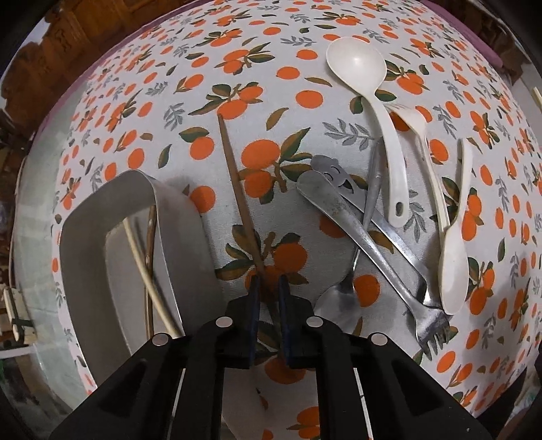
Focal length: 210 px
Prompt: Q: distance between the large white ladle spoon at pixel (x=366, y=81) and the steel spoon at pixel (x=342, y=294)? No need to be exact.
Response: 17 cm.

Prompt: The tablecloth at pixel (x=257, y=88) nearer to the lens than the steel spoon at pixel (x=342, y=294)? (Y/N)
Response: N.

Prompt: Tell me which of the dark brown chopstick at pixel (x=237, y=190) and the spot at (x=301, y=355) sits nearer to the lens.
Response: The spot at (x=301, y=355).

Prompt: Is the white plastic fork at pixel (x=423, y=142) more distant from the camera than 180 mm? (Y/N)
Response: N.

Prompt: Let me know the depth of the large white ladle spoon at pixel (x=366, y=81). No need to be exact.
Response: 13 cm.

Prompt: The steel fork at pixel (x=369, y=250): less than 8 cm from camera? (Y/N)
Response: N.

